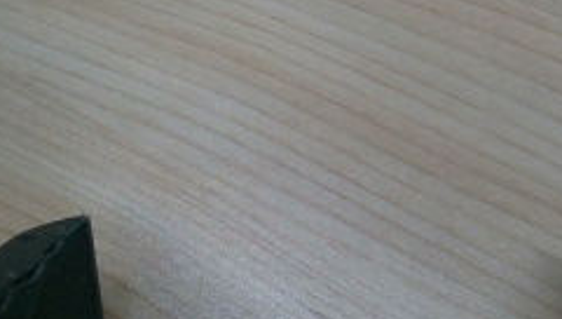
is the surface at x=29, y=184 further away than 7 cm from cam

Yes.

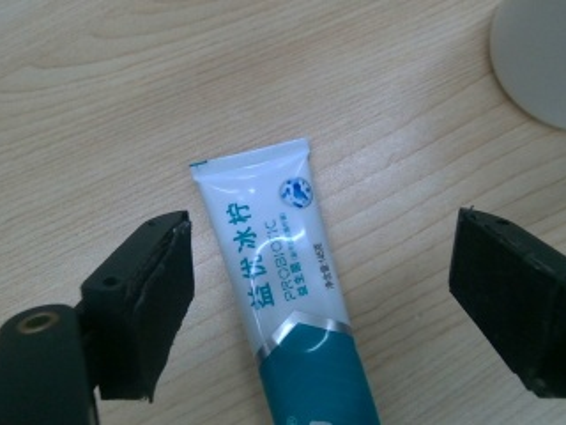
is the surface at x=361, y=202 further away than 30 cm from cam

No.

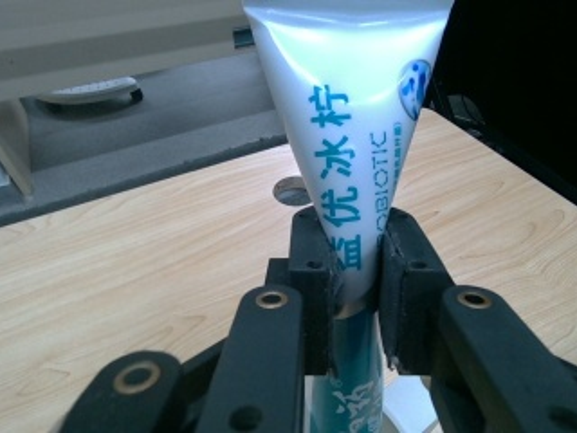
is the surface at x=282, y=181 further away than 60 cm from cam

No.

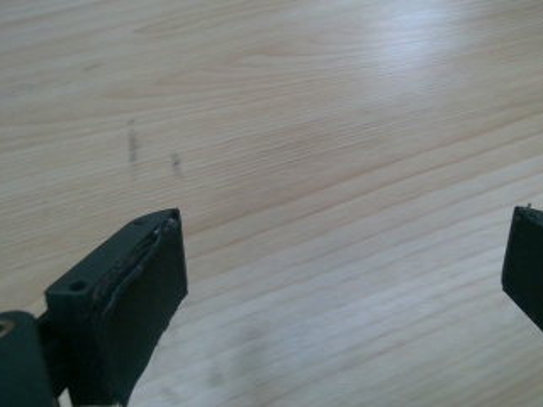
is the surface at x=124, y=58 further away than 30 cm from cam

No.

